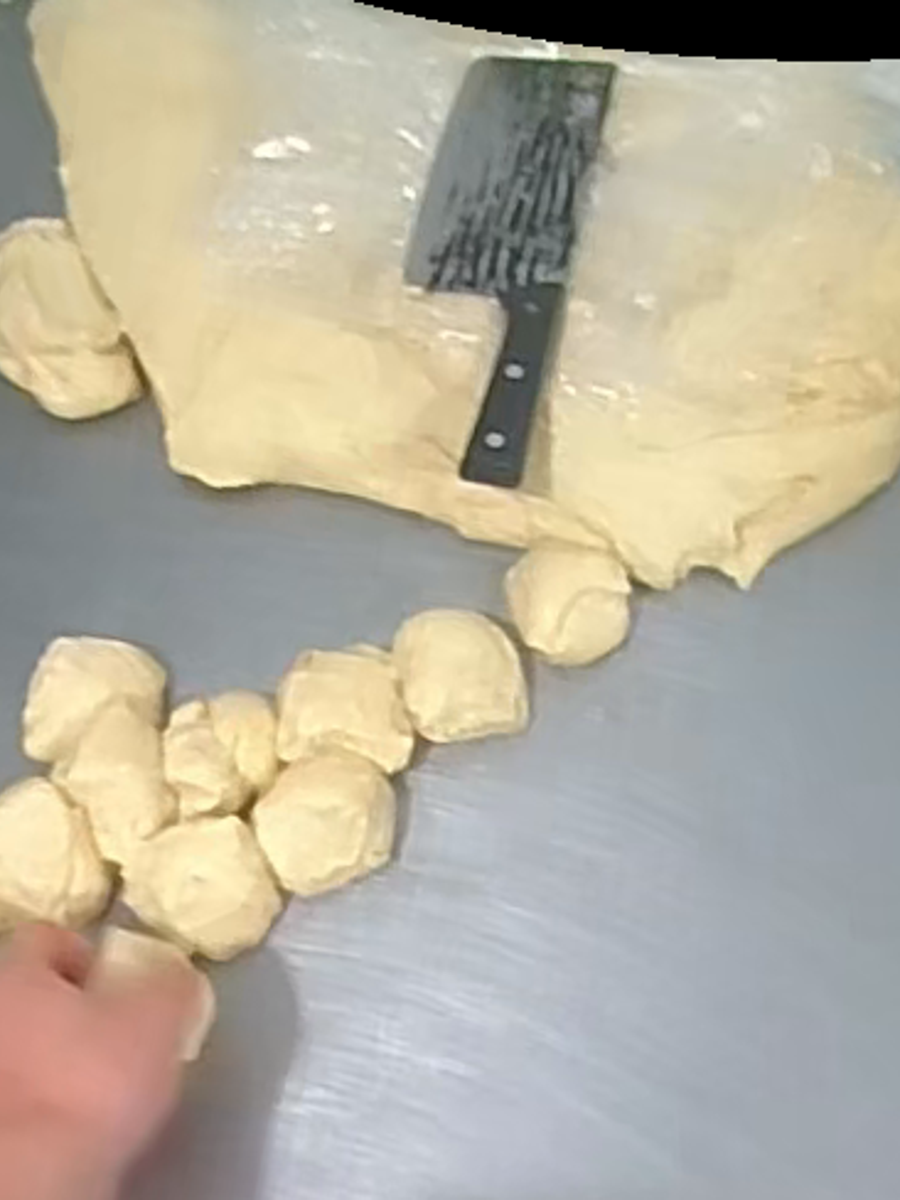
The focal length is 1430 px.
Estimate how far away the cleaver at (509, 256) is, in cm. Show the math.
Edge pixels: (555, 59), (463, 481)
True size ≈ 21.7 cm
Apparent size = √((555 − 463)² + (481 − 59)²) = 432 px
Distance = focal length × true size ÷ apparent size = 1430 × 21.7 ÷ 432 = 71.8 cm
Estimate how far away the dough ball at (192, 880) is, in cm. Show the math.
Edge pixels: (120, 897), (284, 897)
True size ≈ 6.9 cm
Apparent size = 284 − 120 = 164 px
Distance = focal length × true size ÷ apparent size = 1430 × 6.9 ÷ 164 = 60.2 cm
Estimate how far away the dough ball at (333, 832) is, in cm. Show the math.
Edge pixels: (250, 822), (398, 822)
True size ≈ 6.4 cm
Apparent size = 398 − 250 = 148 px
Distance = focal length × true size ÷ apparent size = 1430 × 6.4 ÷ 148 = 61.8 cm
